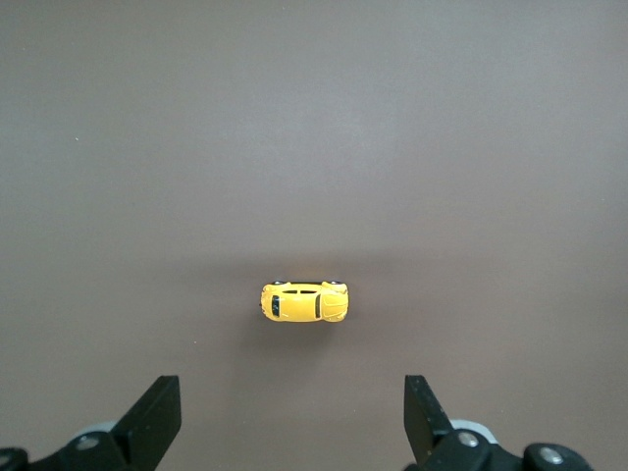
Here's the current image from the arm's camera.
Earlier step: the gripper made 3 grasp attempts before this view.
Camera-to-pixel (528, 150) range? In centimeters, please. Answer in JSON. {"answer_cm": 45.8}
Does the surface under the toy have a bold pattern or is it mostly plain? It is mostly plain and smooth, with soft shadows across it.
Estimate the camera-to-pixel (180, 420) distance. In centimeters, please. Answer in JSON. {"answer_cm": 15.4}
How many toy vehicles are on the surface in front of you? One
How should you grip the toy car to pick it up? Close your fingers gently on its two opposite sides and lift it straight up.
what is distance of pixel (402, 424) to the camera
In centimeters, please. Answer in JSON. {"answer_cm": 50.2}
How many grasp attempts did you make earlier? 3 attempts
